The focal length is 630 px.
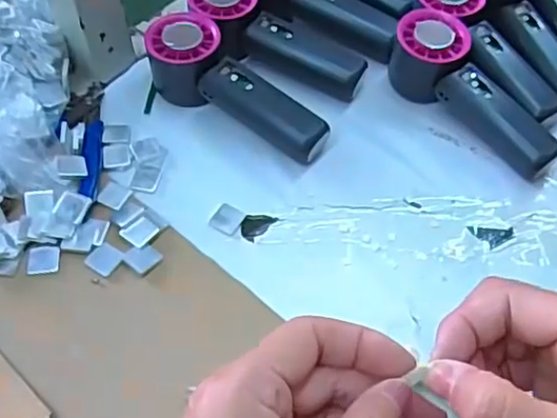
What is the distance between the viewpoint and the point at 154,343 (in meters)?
0.402

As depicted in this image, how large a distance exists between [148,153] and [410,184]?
0.653 feet

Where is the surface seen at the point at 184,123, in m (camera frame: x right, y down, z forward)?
(-0.075, -0.068, 0.504)

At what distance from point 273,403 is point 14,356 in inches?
8.74

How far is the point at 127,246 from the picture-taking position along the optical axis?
43.0 cm

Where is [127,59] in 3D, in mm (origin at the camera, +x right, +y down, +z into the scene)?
(-126, -125, 528)

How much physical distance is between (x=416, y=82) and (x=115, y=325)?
0.974 ft

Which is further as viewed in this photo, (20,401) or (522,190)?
(522,190)

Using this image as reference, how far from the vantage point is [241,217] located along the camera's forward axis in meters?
0.452

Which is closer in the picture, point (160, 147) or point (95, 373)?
point (95, 373)

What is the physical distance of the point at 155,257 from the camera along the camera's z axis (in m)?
0.428

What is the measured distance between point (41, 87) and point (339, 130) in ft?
0.763

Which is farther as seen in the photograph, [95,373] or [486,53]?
[486,53]

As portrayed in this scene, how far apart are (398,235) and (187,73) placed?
7.95 inches

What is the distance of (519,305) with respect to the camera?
25.4 centimetres

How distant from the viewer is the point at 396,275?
0.429 meters

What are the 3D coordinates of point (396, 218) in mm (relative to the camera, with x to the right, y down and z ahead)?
(85, 7, 454)

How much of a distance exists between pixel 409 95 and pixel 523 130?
0.317 ft

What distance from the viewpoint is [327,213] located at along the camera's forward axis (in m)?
0.457

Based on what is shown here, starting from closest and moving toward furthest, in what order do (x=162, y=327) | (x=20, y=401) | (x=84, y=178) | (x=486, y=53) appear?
(x=20, y=401), (x=162, y=327), (x=84, y=178), (x=486, y=53)

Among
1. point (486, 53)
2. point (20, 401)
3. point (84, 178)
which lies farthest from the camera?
point (486, 53)

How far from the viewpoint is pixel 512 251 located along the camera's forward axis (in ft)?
1.453

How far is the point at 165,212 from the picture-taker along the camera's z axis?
0.451m
